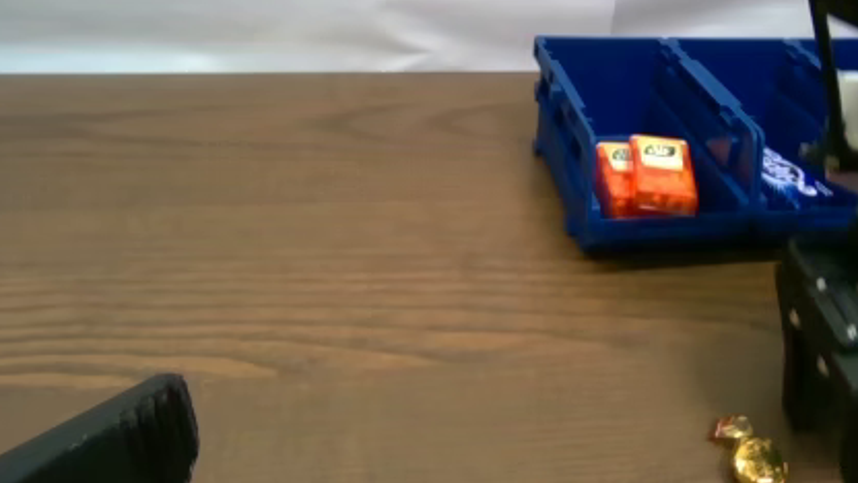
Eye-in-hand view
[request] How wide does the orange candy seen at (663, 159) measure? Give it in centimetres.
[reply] Around 3.5cm, I'd say.
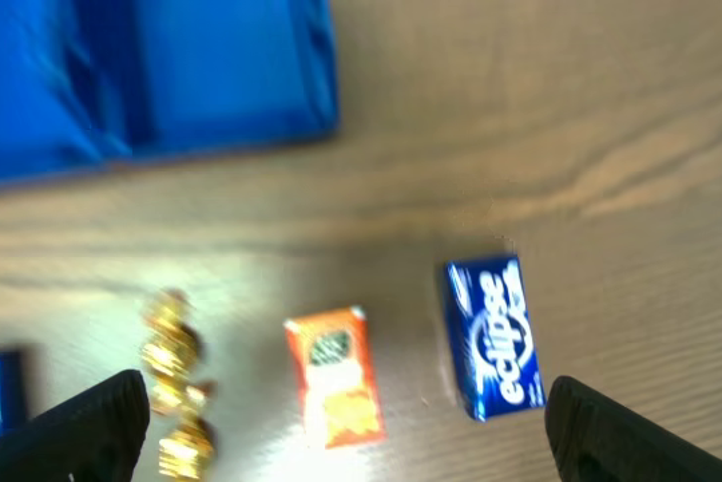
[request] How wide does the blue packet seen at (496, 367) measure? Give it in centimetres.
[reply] Around 3.9cm, I'd say.
